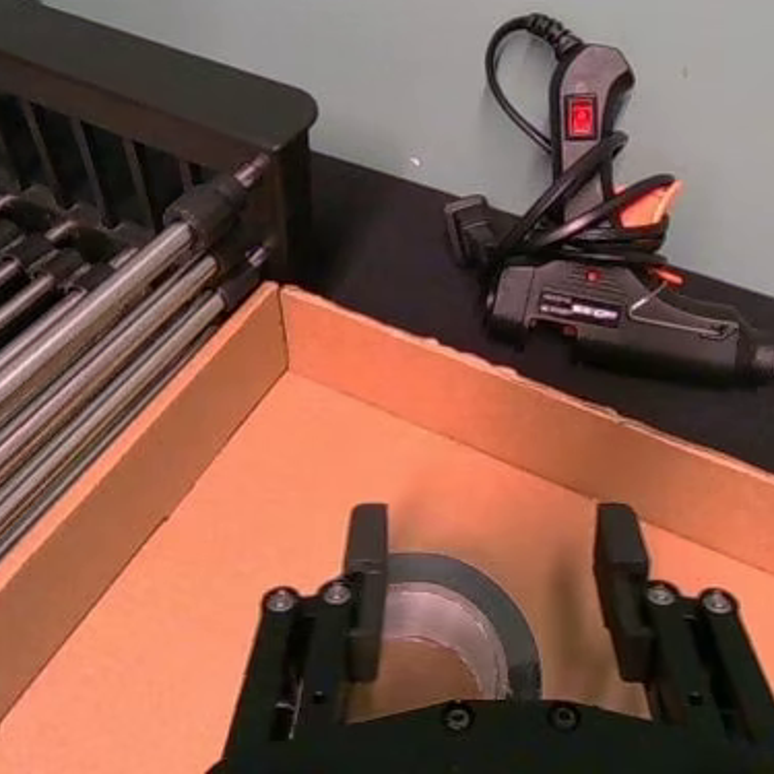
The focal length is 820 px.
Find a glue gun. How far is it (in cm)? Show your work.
Position in the image: (657, 331)
Opposite edges: (490, 329), (673, 201)
Size in the image = √((673 - 490)² + (329 - 201)²) = 223 px
Physical size ≈ 7.8 cm
Depth = focal length × physical size / size in the image = 820 × 7.8 / 223 = 28.7 cm
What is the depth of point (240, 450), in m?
0.258
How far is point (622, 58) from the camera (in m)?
0.272
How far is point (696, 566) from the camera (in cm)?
23.9
